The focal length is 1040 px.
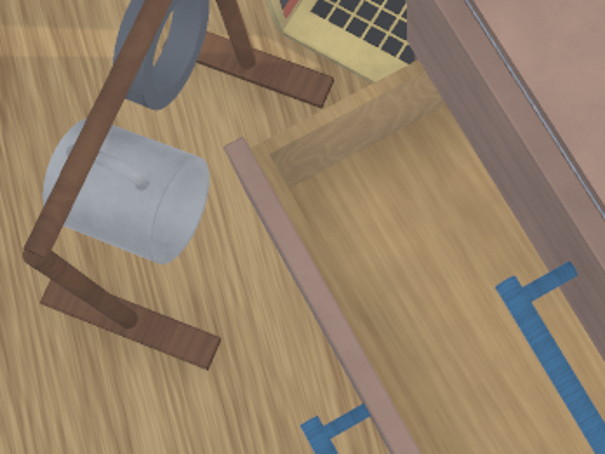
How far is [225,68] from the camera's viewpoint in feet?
3.202

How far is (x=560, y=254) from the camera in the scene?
47.4 cm

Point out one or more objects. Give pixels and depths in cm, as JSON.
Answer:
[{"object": "mug", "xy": [136, 193], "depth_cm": 75.8}]

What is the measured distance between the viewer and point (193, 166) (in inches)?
32.08

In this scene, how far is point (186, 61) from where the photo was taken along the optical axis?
0.833 meters

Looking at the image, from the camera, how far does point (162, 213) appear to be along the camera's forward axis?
840 millimetres

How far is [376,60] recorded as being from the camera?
964mm

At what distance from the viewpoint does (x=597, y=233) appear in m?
0.426
